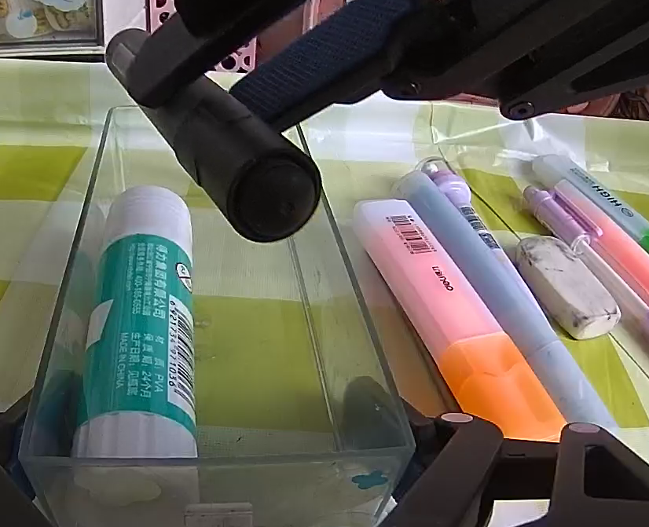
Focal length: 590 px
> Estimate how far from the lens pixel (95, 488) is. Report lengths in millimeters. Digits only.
92
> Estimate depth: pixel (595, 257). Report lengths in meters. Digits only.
0.239
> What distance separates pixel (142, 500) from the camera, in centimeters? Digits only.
9.6
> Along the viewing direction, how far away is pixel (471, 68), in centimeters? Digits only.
10.7
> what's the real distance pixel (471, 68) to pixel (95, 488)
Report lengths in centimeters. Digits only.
10.4
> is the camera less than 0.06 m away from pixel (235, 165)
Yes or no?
No.
